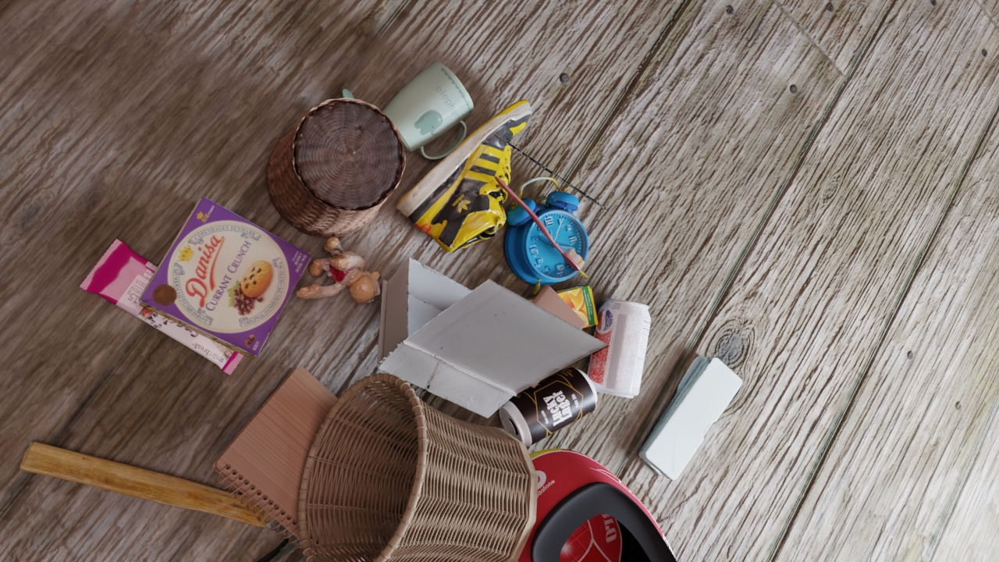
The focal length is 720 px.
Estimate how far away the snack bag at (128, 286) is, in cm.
86.0
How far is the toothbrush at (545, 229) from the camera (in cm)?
96.3
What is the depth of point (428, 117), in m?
0.91
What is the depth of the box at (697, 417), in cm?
111.4
